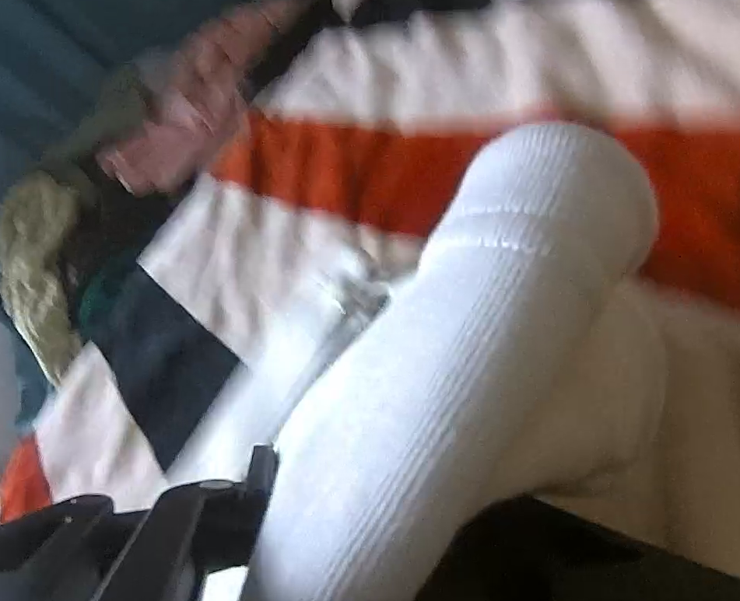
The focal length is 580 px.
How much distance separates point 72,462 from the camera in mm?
419

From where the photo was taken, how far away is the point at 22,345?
1.356m

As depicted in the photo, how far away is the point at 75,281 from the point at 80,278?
13 mm

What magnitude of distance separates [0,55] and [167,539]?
1705 mm

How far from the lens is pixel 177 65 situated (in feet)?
4.093

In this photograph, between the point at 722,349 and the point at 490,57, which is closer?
the point at 722,349

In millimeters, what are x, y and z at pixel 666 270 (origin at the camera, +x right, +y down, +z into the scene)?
(99, -11, 176)

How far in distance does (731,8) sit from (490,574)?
0.894 feet

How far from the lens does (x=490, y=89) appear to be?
32.6 cm

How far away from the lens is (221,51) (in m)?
1.165

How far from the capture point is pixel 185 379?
37.7 cm

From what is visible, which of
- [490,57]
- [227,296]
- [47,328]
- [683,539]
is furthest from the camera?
[47,328]

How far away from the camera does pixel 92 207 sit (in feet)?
3.816

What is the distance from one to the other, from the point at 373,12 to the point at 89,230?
88.3 centimetres

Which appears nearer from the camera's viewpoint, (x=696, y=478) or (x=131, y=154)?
(x=696, y=478)

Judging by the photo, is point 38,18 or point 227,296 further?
point 38,18

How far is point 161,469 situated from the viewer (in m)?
0.330

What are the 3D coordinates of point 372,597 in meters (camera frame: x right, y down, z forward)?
(0.001, 0.035, 0.063)

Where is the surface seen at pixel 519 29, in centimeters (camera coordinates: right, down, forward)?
(9.8, -16.9, 33.1)

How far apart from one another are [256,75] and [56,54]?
0.799 m

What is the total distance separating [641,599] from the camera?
0.057 m

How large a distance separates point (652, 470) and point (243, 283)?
1.037ft

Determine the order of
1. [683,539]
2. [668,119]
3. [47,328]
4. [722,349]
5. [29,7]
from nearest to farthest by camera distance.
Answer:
[683,539] → [722,349] → [668,119] → [47,328] → [29,7]
